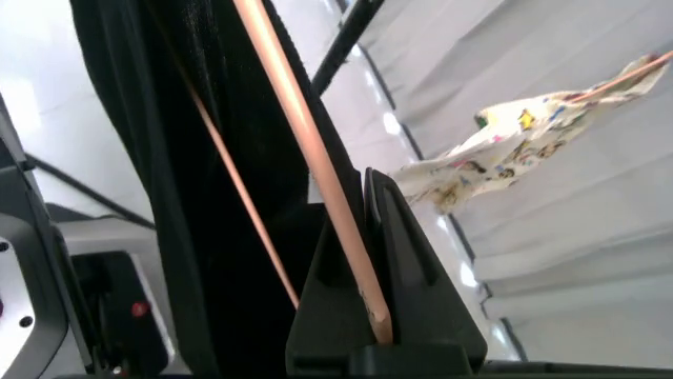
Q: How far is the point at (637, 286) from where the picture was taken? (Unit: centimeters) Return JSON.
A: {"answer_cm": 101.3}
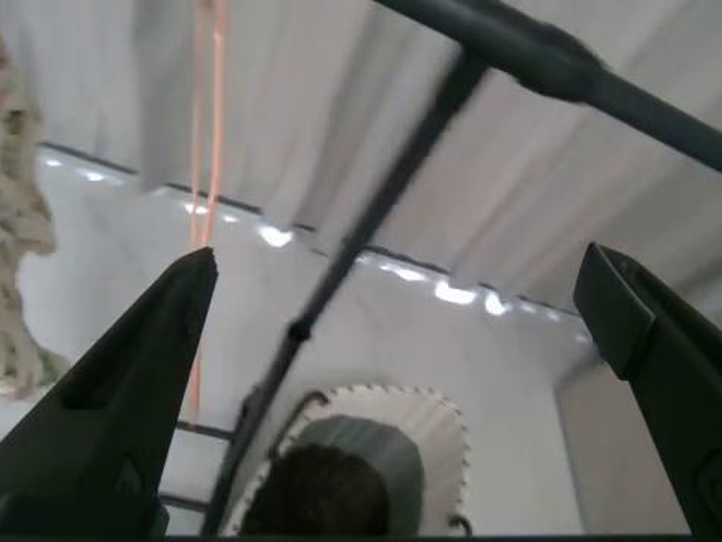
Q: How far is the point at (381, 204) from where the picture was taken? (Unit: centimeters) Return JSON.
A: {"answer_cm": 43.5}
